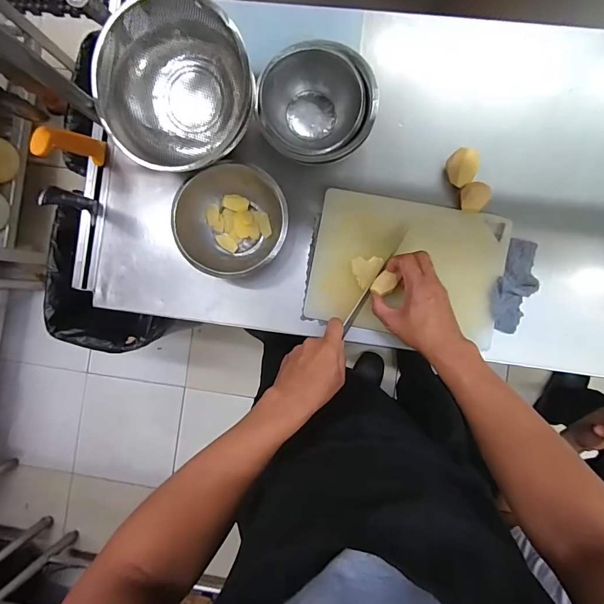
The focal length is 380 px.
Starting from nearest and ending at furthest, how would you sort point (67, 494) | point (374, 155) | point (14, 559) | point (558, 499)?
point (558, 499)
point (374, 155)
point (14, 559)
point (67, 494)

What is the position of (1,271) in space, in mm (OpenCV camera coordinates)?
(-1240, -130, 1604)

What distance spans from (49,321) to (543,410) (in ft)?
5.43

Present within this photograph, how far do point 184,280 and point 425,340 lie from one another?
40.2cm

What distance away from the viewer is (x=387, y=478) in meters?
0.37

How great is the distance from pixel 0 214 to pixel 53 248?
533 millimetres

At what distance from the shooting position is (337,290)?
1.949 ft

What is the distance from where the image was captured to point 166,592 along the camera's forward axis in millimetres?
351

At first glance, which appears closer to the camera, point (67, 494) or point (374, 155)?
point (374, 155)

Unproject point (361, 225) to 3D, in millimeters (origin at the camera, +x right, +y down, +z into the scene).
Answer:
(95, -122, 588)

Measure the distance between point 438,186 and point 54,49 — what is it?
1.62 m

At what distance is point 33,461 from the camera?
1.57m

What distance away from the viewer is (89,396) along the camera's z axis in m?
1.58

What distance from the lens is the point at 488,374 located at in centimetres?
44.5

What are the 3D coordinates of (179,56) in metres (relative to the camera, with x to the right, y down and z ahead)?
(-0.186, -0.375, 0.568)

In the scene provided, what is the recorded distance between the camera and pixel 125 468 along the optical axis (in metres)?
1.58

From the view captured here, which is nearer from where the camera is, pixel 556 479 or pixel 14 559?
pixel 556 479

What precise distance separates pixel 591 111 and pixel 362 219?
395 millimetres

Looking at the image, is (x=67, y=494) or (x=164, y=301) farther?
(x=67, y=494)

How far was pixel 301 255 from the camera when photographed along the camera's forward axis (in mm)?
614

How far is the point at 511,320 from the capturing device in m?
0.57

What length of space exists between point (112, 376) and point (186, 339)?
1.148 feet

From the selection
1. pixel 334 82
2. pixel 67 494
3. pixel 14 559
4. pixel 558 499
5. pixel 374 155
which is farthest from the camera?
pixel 67 494
